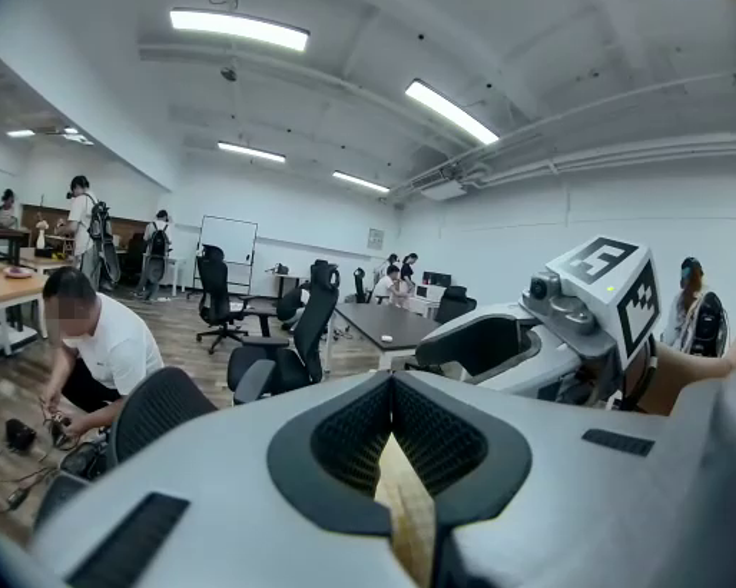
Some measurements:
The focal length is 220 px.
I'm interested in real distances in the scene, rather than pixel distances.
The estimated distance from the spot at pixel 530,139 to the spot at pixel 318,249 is 5.1 meters.
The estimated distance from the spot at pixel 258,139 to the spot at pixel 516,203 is 5.5 meters.
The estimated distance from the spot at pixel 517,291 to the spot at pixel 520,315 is 3.8 meters.
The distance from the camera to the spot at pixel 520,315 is 0.2 meters.
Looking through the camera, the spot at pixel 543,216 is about 2.7 meters away.
